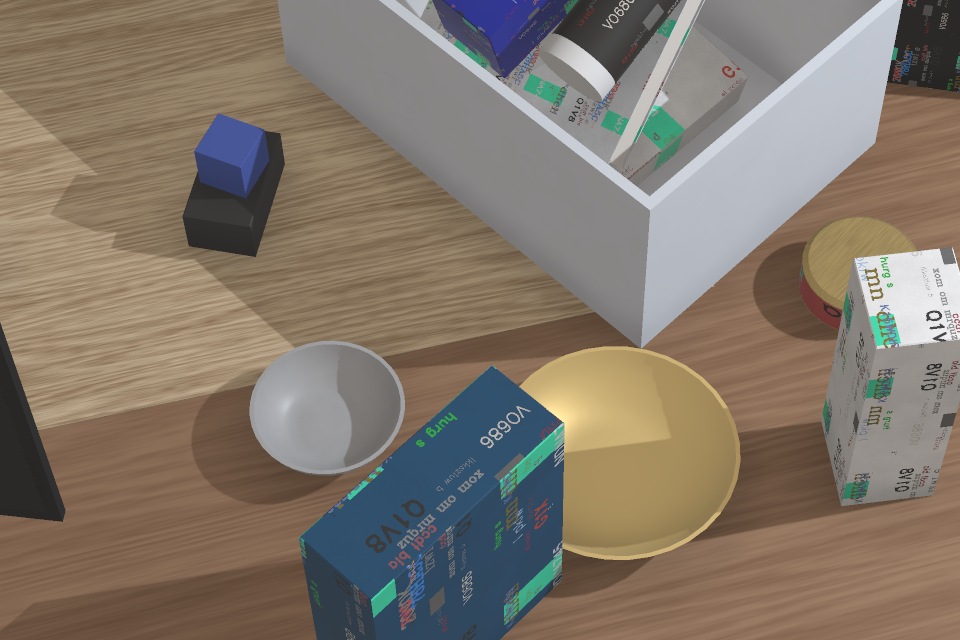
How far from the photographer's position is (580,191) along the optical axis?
1622mm

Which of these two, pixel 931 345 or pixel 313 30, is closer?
pixel 931 345

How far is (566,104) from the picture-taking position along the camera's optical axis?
1.736 metres

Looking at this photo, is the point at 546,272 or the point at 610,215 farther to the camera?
the point at 546,272

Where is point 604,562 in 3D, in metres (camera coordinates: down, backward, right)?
(0.165, -1.615, 0.085)

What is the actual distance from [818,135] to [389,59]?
0.314 meters

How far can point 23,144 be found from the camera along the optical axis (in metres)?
1.819

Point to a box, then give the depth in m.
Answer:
(894, 376), 1.495 m

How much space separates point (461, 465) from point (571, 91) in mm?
415

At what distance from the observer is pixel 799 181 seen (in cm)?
173.5

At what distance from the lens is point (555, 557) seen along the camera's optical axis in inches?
61.75

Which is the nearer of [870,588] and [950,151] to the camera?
[870,588]

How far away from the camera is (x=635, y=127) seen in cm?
171.6

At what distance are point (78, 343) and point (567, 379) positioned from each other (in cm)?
35.7

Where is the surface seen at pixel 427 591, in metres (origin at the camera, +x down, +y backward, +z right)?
(0.163, -1.428, -0.032)

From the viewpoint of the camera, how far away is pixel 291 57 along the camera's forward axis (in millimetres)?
1846

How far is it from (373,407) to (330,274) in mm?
123

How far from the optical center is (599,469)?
5.412ft
